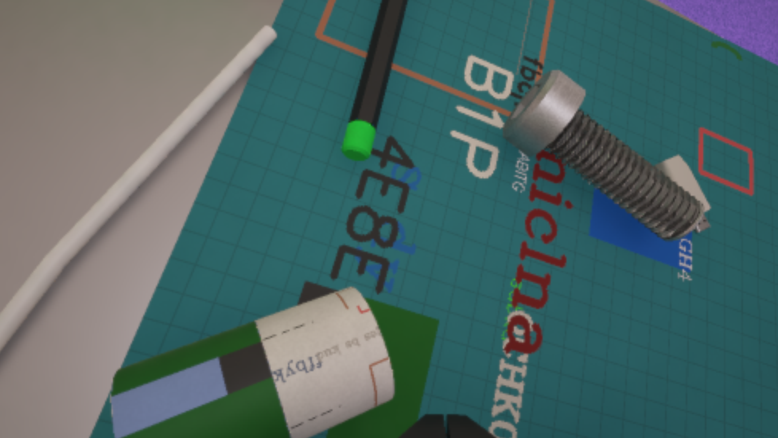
Work out how far left or right the pencil seen at (382, 46) is from the claw.
About 18mm to the left, I think.
Work out how far left or right the battery seen at (247, 394) is from the claw.
About 45mm to the left, I think.
Work out how far left or right the bolt seen at (599, 156) is from the claw.
About 61mm to the right, I think.
Work out how far left or right the plug seen at (688, 182) is from the claw.
About 111mm to the right, I think.
